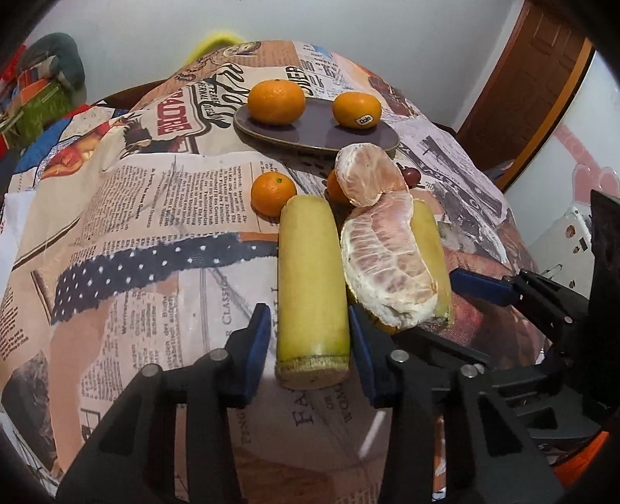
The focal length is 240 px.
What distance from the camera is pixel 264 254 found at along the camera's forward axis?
148 millimetres

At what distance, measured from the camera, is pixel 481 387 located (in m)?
0.052

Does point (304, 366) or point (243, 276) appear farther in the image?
point (243, 276)

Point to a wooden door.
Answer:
(531, 89)

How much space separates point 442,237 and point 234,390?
0.201 metres

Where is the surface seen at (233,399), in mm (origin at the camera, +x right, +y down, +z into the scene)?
(-25, 48, 63)

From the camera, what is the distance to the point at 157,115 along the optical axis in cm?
20.9

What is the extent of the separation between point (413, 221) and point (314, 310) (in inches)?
3.75

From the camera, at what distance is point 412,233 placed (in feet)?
0.468

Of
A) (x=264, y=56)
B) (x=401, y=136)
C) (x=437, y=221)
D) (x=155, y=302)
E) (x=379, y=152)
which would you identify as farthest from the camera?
(x=264, y=56)

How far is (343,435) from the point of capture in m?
0.092

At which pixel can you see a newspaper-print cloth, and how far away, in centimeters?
[154,216], 13.9 centimeters

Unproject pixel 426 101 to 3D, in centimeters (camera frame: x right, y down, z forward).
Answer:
(98.8, -127.4, 158.2)

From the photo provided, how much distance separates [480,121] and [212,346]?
244.1cm

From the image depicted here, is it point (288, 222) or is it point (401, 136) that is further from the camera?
point (401, 136)

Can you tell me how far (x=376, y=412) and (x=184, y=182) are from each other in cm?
20.7

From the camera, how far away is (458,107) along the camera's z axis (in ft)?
5.441

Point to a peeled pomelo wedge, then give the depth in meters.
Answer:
[387,264], 0.127 meters

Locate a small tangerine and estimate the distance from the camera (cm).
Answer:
(273, 193), 15.7 cm

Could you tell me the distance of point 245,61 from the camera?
0.371 meters

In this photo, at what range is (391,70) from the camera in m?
1.290

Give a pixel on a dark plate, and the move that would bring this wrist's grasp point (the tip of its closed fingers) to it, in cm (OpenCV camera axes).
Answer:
(310, 135), offset (-0.1, -16.2, 11.4)
